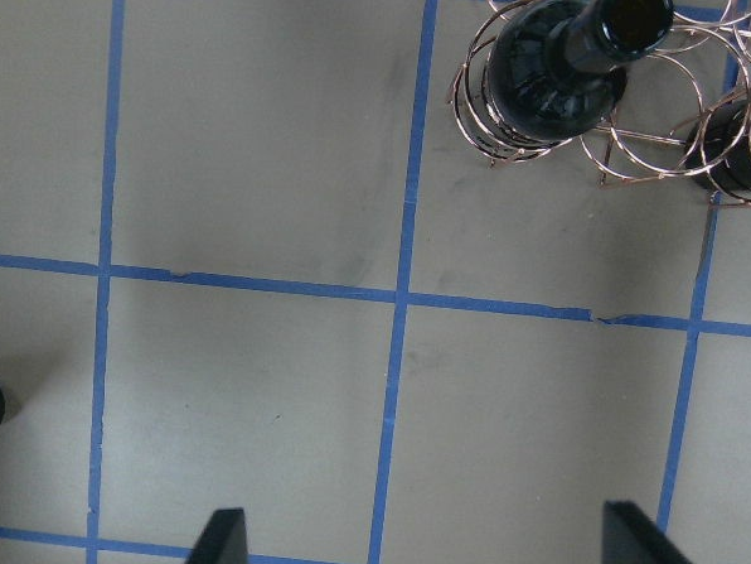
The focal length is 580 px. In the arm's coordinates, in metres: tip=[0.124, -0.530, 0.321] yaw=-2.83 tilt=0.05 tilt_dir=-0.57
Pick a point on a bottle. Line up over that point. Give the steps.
Bottle: pixel (560, 54)
Where the gripper would land: (405, 351)
Error right in the image ≈ 0.068 m
Error up in the image ≈ 0.161 m
Image right, in the arm's axes = (cos(yaw), sin(yaw)) = (cos(-2.83), sin(-2.83)) = (-0.952, -0.307)
Image up, in the arm's axes = (-sin(yaw), cos(yaw)) = (0.307, -0.952)
Move = error right · image right + error up · image up = 0.068 · (-0.952, -0.307) + 0.161 · (0.307, -0.952) = (-0.015, -0.174) m
New position = tip + move = (0.124, -0.530) + (-0.015, -0.174) = (0.109, -0.704) m
Distance to move = √((-0.015)² + (-0.174)²) = 0.175 m
Already lined up (within 0.02 m)? 0.175 ≥ 0.02, so no
